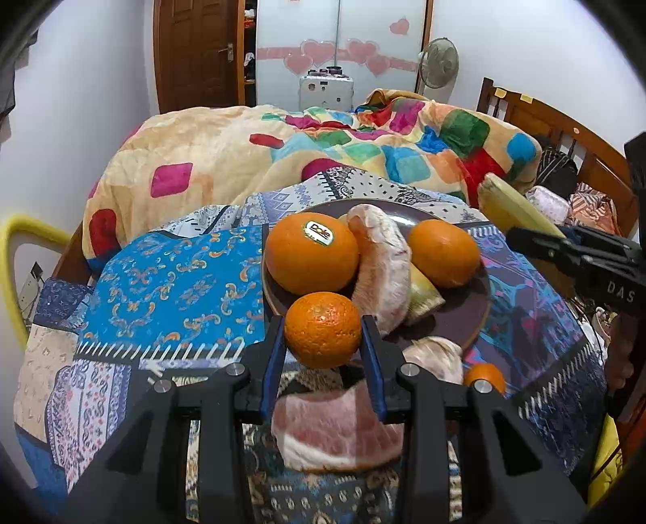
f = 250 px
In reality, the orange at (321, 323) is 3.3 centimeters wide.
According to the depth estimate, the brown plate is 16.4 centimeters from the camera.
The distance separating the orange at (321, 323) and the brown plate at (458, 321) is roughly 12.2 centimeters.
